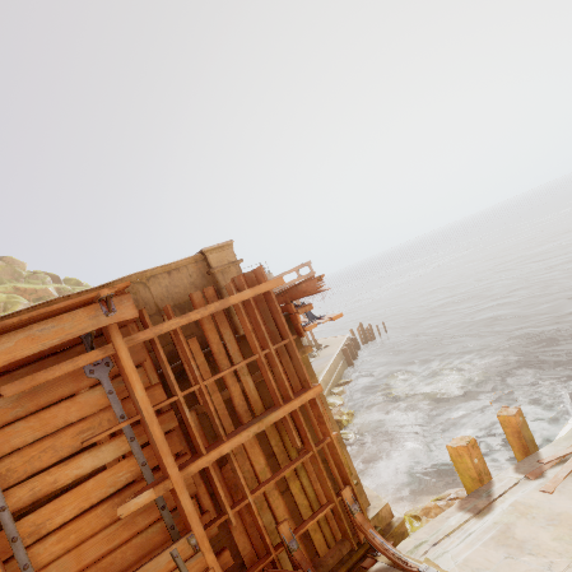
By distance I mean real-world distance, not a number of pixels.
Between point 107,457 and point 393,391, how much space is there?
61.5ft

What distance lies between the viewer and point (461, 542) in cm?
626

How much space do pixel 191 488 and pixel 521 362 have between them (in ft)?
65.4

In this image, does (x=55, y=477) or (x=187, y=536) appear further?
(x=187, y=536)

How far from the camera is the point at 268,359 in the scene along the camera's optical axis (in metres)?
6.49

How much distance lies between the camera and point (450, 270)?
72.2 m

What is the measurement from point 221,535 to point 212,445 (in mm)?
1279

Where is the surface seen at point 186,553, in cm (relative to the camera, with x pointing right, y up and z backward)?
(-124, -334, -478)

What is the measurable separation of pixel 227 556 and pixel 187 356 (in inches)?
110

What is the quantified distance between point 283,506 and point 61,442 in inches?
133

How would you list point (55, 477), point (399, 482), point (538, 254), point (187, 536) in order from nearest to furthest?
point (55, 477), point (187, 536), point (399, 482), point (538, 254)

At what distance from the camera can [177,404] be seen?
17.8 feet

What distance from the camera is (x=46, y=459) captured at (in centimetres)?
442

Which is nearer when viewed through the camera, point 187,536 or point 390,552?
point 187,536

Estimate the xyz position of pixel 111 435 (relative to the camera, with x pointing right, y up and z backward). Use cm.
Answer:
(-223, -191, -491)

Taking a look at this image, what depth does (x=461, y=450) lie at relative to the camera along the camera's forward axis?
791 cm

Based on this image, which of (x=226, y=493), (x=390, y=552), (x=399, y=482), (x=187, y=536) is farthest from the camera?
(x=399, y=482)

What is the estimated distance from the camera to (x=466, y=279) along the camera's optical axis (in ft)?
180

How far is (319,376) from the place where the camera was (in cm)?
2363

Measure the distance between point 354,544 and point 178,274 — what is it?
506 centimetres

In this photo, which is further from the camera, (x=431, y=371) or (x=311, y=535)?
(x=431, y=371)

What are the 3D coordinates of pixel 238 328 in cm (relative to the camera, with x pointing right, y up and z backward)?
(-78, -70, -648)

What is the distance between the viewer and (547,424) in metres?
14.3
